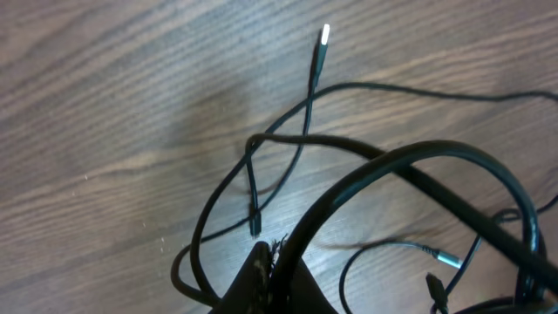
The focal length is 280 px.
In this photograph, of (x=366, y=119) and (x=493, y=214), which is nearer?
(x=366, y=119)

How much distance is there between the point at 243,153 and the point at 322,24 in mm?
133

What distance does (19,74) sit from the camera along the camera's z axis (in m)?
0.22

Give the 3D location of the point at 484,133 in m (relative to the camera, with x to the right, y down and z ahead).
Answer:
(0.214, -0.025, 0.295)

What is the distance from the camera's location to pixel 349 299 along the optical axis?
325mm

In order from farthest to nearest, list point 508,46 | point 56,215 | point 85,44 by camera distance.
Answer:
1. point 508,46
2. point 56,215
3. point 85,44

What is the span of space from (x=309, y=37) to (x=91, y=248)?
11.03 inches

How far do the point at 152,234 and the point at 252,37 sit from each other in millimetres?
204

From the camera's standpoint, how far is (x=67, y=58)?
0.22 metres

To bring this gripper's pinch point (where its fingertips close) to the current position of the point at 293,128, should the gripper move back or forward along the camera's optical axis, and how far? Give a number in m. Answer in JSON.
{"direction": "forward", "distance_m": 0.169}

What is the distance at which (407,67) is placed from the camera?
26.5 cm

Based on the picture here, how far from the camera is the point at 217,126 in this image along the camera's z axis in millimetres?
254

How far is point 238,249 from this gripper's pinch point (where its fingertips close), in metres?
0.21

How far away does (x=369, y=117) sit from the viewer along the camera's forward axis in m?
0.27

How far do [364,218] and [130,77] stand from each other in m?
0.26

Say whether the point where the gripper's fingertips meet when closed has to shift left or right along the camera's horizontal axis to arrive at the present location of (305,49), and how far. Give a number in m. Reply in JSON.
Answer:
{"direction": "right", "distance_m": 0.023}

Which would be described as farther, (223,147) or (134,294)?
(134,294)

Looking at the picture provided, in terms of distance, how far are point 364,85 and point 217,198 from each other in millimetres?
174

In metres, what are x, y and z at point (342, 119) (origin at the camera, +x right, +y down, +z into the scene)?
(0.059, -0.036, 0.269)

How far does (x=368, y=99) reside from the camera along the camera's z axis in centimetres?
26.8

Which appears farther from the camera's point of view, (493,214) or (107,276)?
(493,214)

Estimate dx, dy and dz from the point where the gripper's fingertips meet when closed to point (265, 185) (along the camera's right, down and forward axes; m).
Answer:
(-0.013, -0.007, 0.179)

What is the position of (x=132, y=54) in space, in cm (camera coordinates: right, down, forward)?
(-12.0, -8.4, 23.0)

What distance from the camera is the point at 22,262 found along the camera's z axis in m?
0.26

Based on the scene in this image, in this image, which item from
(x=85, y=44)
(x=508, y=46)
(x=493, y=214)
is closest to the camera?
(x=85, y=44)

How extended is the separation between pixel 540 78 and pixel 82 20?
0.43 m

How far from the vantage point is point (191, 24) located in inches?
9.08
